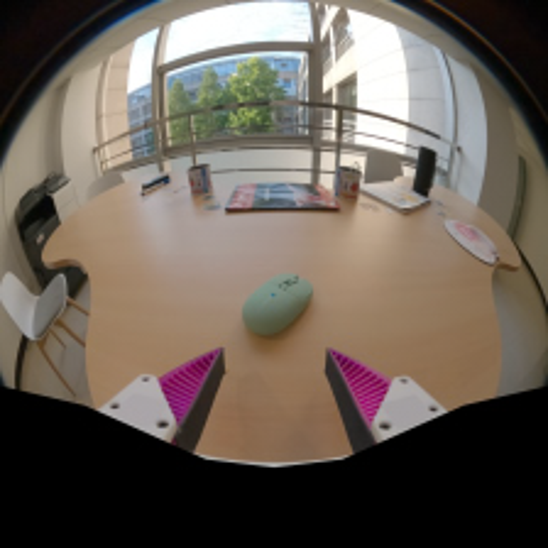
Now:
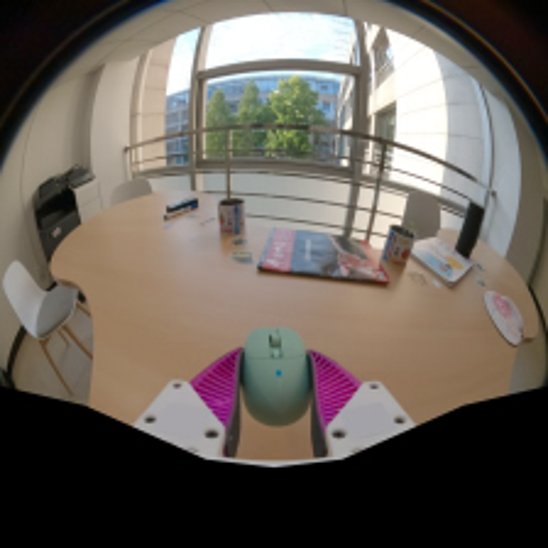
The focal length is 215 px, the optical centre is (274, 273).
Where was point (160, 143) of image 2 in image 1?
[125, 138]
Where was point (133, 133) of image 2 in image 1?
[99, 134]
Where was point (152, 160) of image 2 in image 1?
[119, 155]
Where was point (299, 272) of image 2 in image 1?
[260, 208]
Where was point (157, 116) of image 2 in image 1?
[121, 114]
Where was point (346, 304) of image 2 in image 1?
[301, 224]
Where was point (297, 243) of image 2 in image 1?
[257, 188]
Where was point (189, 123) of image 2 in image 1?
[152, 115]
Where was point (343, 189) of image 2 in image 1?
[306, 156]
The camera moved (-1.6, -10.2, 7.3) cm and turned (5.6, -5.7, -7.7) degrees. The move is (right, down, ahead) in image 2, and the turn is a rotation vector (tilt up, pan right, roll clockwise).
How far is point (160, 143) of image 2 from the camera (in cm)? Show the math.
Same point in image 1: (125, 138)
Lens distortion: too large to triangulate
Depth ~ 176.6 cm
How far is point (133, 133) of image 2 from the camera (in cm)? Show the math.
Same point in image 1: (99, 134)
Lens distortion: too large to triangulate
Depth ~ 167.2 cm
